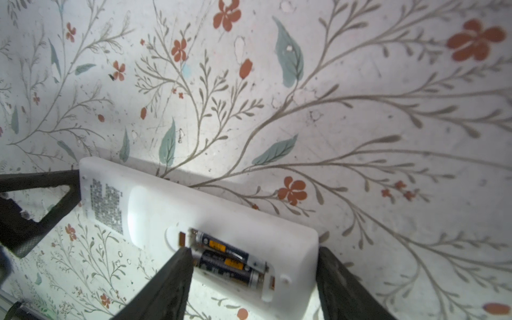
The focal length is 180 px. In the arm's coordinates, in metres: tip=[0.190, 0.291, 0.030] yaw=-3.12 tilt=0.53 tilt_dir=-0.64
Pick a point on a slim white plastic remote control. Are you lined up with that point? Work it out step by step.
Slim white plastic remote control: pixel (155, 210)
Where the gripper would land: (252, 257)
Error right in the picture ≈ -0.061 m
Error up in the picture ≈ 0.016 m
Picture right, in the arm's axes = (cos(yaw), sin(yaw)) = (cos(-3.12), sin(-3.12)) = (-1.000, -0.022)
Picture up, in the arm's axes = (-sin(yaw), cos(yaw)) = (0.022, -1.000)
Move = error right × picture right + error up × picture up = -0.061 × (-1.000, -0.022) + 0.016 × (0.022, -1.000) = (0.061, -0.015) m
Target = tip + move = (0.190, 0.291) + (0.061, -0.015) = (0.251, 0.276) m
Length of the move = √(0.061² + (-0.015)²) = 0.063 m
Lined up (within 0.02 m)? 0.063 ≥ 0.02, so no
